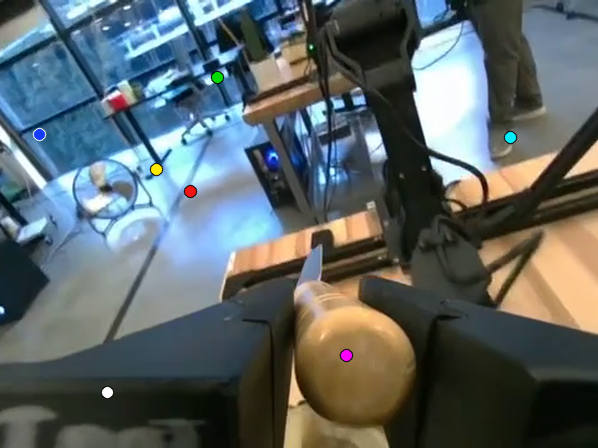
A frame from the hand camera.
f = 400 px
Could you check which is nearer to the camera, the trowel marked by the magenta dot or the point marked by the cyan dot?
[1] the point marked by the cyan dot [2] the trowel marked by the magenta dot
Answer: 2
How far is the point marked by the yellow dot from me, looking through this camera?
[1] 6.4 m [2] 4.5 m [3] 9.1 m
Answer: 2
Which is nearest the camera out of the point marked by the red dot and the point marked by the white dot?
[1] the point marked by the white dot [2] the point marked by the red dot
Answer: 1
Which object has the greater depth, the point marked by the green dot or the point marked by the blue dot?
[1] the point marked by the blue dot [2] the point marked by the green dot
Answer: 1
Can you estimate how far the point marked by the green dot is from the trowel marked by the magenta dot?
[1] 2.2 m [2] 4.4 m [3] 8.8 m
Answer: 2
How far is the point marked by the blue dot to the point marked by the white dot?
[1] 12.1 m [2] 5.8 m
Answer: 2
